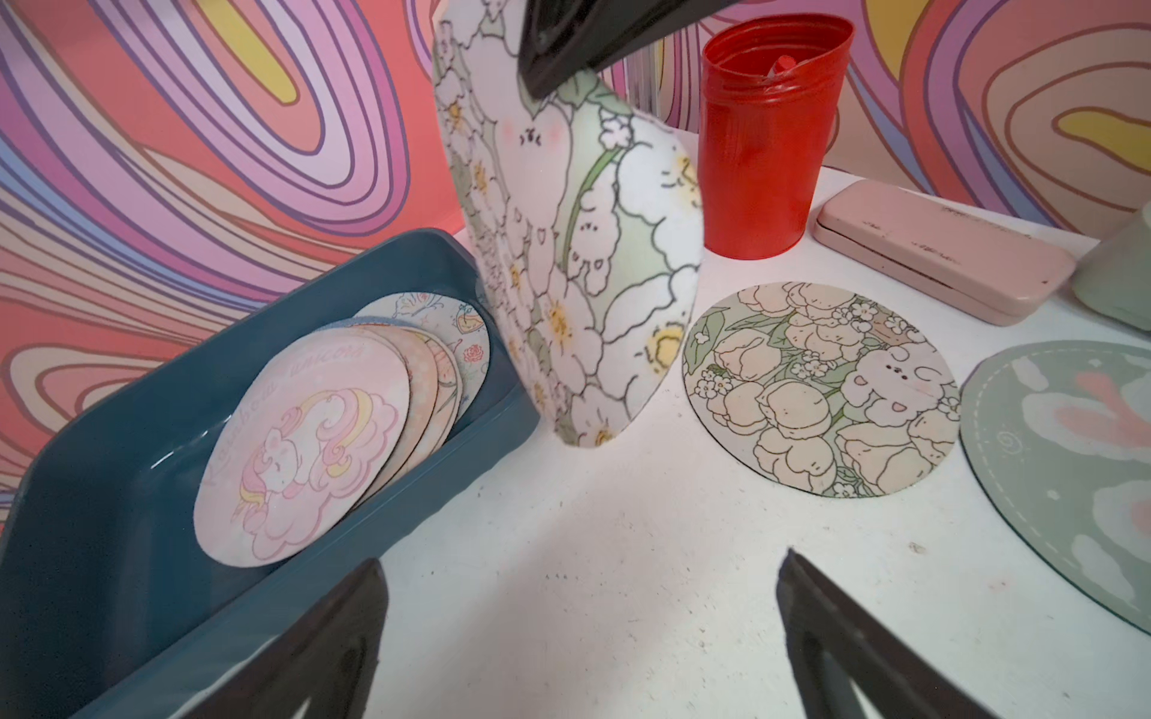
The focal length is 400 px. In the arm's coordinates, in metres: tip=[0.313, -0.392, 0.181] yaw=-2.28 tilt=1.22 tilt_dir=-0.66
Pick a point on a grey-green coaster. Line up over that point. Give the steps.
Grey-green coaster: pixel (1025, 393)
Spot straight below the gripper: (625, 675)
Offset right in the image ≈ 0.272 m
Offset up in the image ≈ 0.130 m
Image right, in the arm's axes = (cos(yaw), sin(yaw)) = (cos(-2.28), sin(-2.28)) = (-0.651, -0.759)
Image up, in the arm's axes = (-sin(yaw), cos(yaw)) = (0.759, -0.651)
Move = offset right × image right + offset up × image up = 0.272 × (-0.651, -0.759) + 0.130 × (0.759, -0.651) = (-0.078, -0.291) m
Goal = tip + move = (0.313, -0.392) + (-0.078, -0.291) = (0.235, -0.683) m
Length of the move = √((-0.078)² + (-0.291)²) = 0.301 m
Lined up to begin with (within 0.02 m)? 0.301 ≥ 0.02, so no
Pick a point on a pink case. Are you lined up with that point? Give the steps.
Pink case: pixel (981, 265)
Spot straight below the gripper: (625, 675)
Offset right in the image ≈ 0.281 m
Offset up in the image ≈ 0.213 m
Image right, in the arm's axes = (cos(yaw), sin(yaw)) = (cos(-2.28), sin(-2.28)) = (-0.651, -0.759)
Image up, in the arm's axes = (-sin(yaw), cos(yaw)) = (0.759, -0.651)
Move = offset right × image right + offset up × image up = 0.281 × (-0.651, -0.759) + 0.213 × (0.759, -0.651) = (-0.021, -0.352) m
Goal = tip + move = (0.313, -0.392) + (-0.021, -0.352) = (0.292, -0.744) m
Length of the move = √((-0.021)² + (-0.352)²) = 0.353 m
Lined up (within 0.02 m)? 0.353 ≥ 0.02, so no
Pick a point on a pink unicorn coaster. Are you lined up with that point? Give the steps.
Pink unicorn coaster: pixel (306, 443)
Spot straight below the gripper: (625, 675)
Offset right in the image ≈ -0.229 m
Offset up in the image ≈ 0.134 m
Image right, in the arm's axes = (cos(yaw), sin(yaw)) = (cos(-2.28), sin(-2.28)) = (-0.651, -0.759)
Image up, in the arm's axes = (-sin(yaw), cos(yaw)) = (0.759, -0.651)
Move = offset right × image right + offset up × image up = -0.229 × (-0.651, -0.759) + 0.134 × (0.759, -0.651) = (0.251, 0.087) m
Goal = tip + move = (0.313, -0.392) + (0.251, 0.087) = (0.564, -0.305) m
Length of the move = √(0.251² + 0.087²) = 0.266 m
Lined up (within 0.02 m)? 0.266 ≥ 0.02, so no
